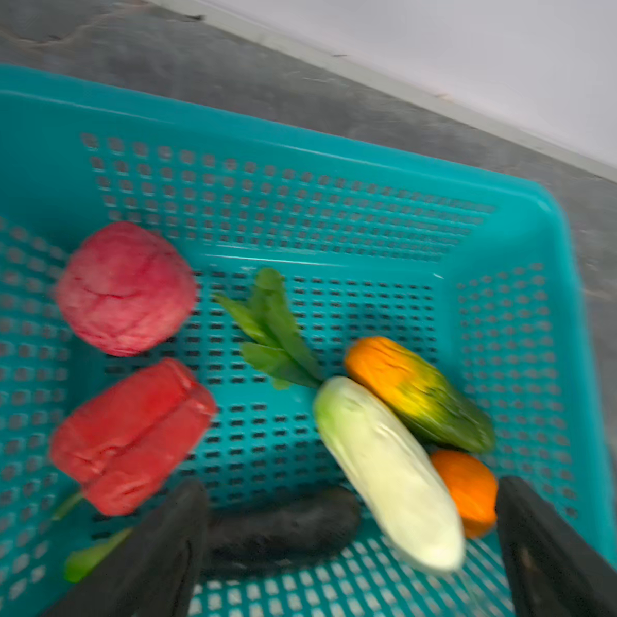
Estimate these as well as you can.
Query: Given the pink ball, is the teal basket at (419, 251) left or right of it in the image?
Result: Right
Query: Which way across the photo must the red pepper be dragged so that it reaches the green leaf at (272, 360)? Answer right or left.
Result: Right
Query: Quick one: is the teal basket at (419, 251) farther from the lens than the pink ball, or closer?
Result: Farther
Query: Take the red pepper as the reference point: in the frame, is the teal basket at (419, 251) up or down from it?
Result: Up
